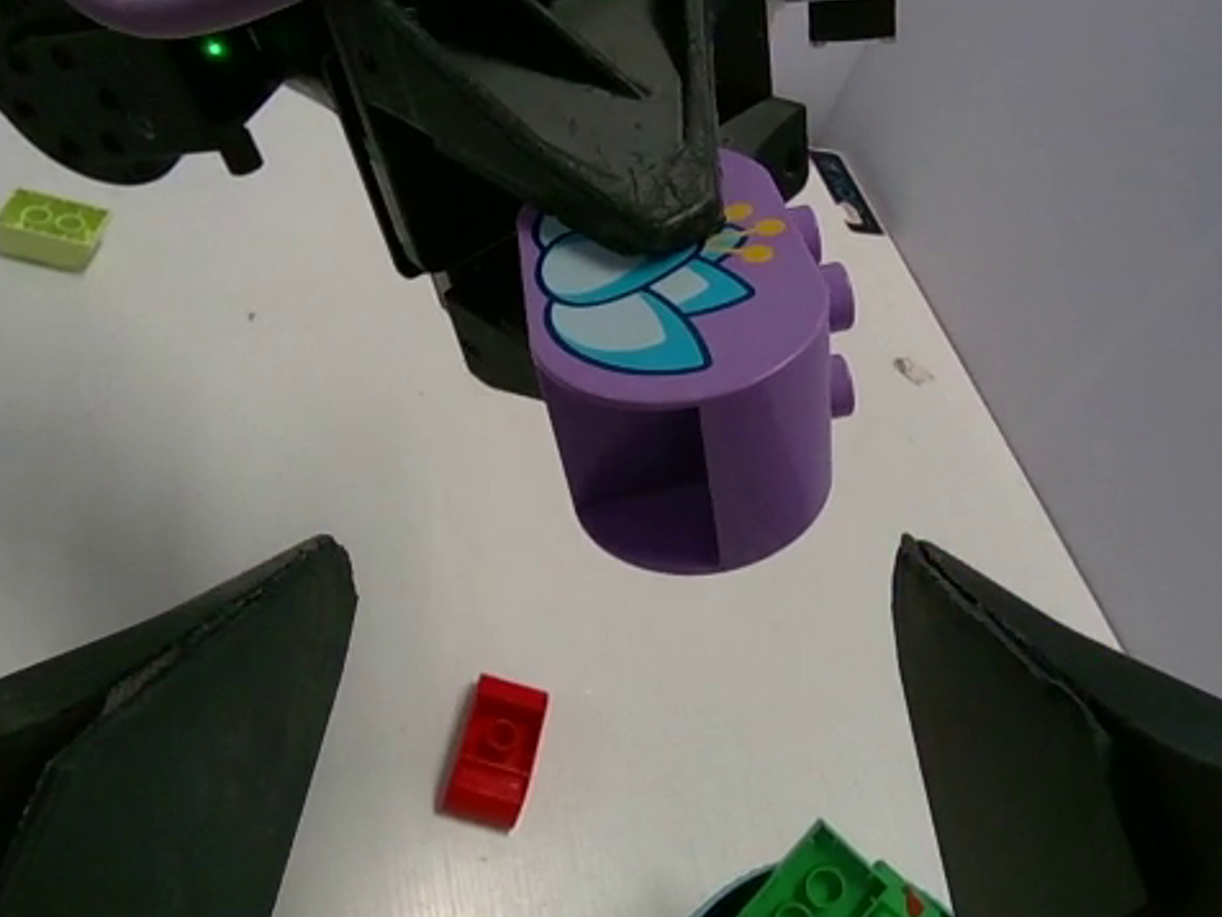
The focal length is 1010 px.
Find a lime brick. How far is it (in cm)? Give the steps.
Pixel: (37, 229)
Endpoints: (41, 262), (56, 199)
Size in pixels = sqrt((56 - 41)^2 + (262 - 199)^2) = 65 px
True size: about 3.5 cm
Depth = focal length * true size / size in pixels = 1010 * 3.5 / 65 = 54.4 cm
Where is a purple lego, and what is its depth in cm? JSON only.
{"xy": [694, 378], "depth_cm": 11.9}
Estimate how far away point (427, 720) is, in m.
0.44
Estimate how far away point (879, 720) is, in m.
0.52
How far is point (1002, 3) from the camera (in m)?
0.73
